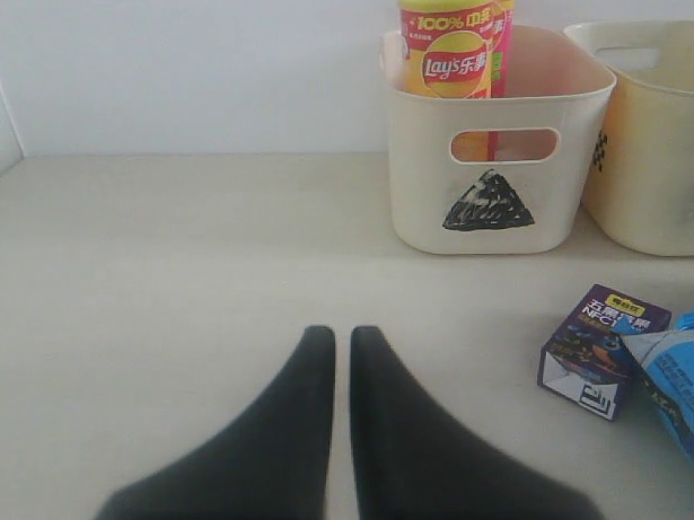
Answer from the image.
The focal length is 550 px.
Could you estimate how far the spot at pixel (602, 84) is from the camera? Give it in centimeters.
about 44.1 centimetres

Which one is closer to the lens, the spot at pixel (690, 96) or the spot at pixel (534, 434), in this image?
the spot at pixel (534, 434)

how much deeper in the frame is the spot at pixel (32, 181) than the spot at pixel (451, 98)
Give it in centimeters.
about 24.9 centimetres

Check whether the distance from the camera to the spot at pixel (98, 318) is below 22 centimetres.
no

the camera and the spot at pixel (456, 91) less than 50 centimetres apart?
yes

